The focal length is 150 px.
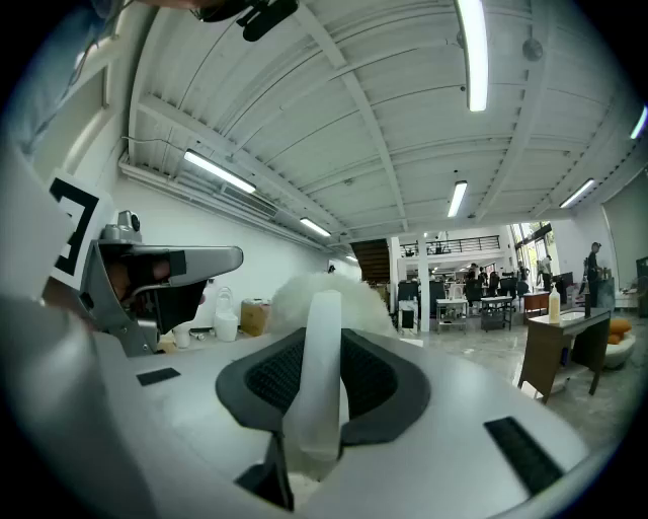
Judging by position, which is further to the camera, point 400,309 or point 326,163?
point 400,309

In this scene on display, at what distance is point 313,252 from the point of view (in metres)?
5.462

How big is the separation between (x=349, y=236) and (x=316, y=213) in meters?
1.670

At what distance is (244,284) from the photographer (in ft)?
10.840

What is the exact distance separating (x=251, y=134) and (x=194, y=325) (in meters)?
3.272

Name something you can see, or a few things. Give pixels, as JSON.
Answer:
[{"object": "handle", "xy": [317, 406]}]

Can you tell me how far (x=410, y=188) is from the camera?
94.72 inches

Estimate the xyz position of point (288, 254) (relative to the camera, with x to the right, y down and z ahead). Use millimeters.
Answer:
(-1130, -14, 4503)

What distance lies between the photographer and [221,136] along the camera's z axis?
56.90 inches

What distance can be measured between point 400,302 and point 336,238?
277.5 cm

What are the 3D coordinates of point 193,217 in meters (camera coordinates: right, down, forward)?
(-2.657, -0.764, 2.492)

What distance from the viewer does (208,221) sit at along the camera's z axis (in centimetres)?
273.9

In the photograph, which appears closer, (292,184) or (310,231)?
(292,184)

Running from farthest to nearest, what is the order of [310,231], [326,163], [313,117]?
[310,231] → [326,163] → [313,117]

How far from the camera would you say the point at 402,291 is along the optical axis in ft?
12.653

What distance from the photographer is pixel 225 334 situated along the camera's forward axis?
2268mm

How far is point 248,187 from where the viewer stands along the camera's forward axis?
2114 mm

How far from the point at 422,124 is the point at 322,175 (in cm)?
159.3
